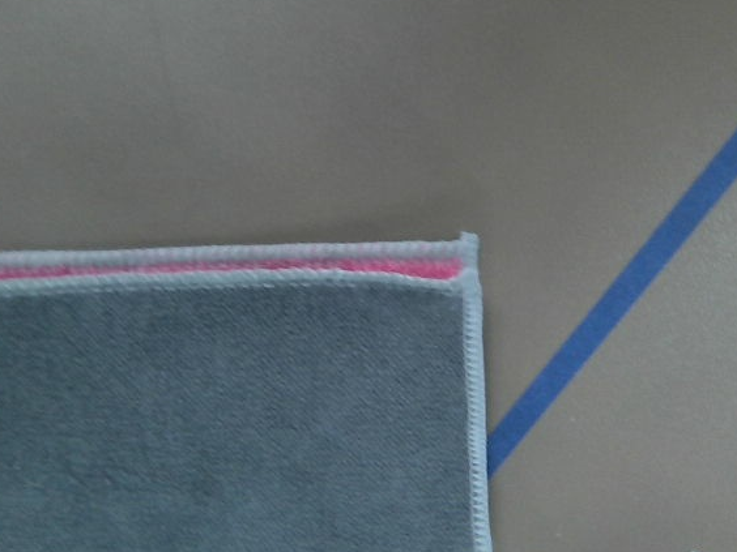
Prompt: How far is the spot at pixel (559, 518) from where the picture was taken? Report lengths in cm. Leave out the unit.
Response: 22.9

Prompt: Estimate how far from the lens the spot at pixel (24, 248) is. Report lengths in cm. Leave out the unit.
Response: 21.5

Prompt: Work out how far the spot at pixel (507, 247) is from the camera's viewpoint. Report lengths in cm. Leave out the unit.
Response: 21.2

Prompt: How far does the spot at pixel (370, 313) sit from the spot at pixel (559, 518)? Report lengths in cm. Leave out the unit.
Response: 10.8

Prompt: Taking 40 cm as the threshold, is the spot at pixel (278, 441) beyond it from the camera?
Response: No

Prompt: The spot at pixel (507, 247) from the spot at pixel (273, 39), distance? Report lengths in cm. Leave out the unit.
Response: 10.8

